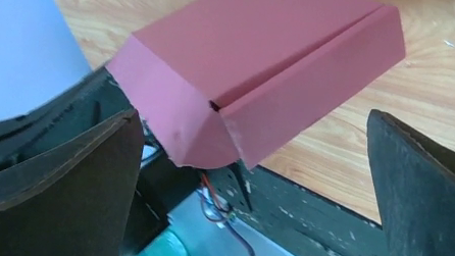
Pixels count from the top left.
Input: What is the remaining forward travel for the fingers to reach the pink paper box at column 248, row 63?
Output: 26 millimetres.
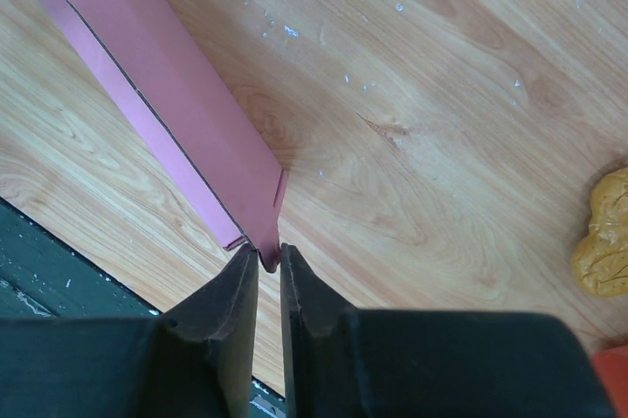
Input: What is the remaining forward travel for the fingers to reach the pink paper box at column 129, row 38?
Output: 42 millimetres.
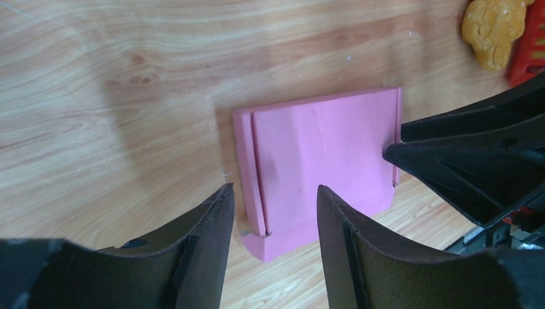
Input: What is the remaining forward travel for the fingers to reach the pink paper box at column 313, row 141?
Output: 41 millimetres.
